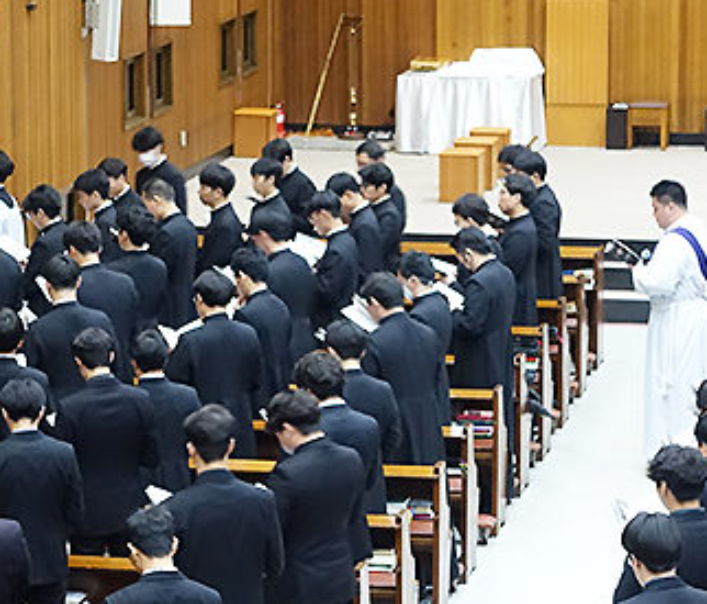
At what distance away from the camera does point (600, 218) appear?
1991cm

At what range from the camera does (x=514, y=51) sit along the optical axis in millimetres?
23454

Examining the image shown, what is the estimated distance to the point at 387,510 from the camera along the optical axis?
36.4 feet

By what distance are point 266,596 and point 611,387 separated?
6954 mm

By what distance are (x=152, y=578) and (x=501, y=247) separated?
6758 mm

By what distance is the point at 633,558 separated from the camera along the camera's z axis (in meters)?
7.51

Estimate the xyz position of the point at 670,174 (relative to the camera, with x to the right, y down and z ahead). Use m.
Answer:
(3.06, -1.23, 22.13)

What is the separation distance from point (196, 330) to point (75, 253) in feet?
4.54

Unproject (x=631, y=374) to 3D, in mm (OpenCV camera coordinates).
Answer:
(1957, 510, 16221)

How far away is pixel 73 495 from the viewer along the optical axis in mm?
9001

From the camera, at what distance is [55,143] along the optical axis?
57.3ft

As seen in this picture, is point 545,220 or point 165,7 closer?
point 545,220

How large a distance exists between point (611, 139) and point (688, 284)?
1083 cm

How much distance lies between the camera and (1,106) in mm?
16190

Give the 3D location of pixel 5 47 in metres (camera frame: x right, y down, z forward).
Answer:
(-2.46, -1.80, 16.23)

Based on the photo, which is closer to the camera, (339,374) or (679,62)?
(339,374)

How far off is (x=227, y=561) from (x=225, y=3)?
14.8 metres

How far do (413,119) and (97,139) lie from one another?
17.1ft

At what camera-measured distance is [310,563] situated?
916 centimetres

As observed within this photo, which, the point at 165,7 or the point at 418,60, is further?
the point at 418,60

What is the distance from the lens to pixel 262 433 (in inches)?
471

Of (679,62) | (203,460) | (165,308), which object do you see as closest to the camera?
(203,460)

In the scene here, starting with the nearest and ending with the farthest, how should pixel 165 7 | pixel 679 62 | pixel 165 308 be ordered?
pixel 165 308 → pixel 165 7 → pixel 679 62
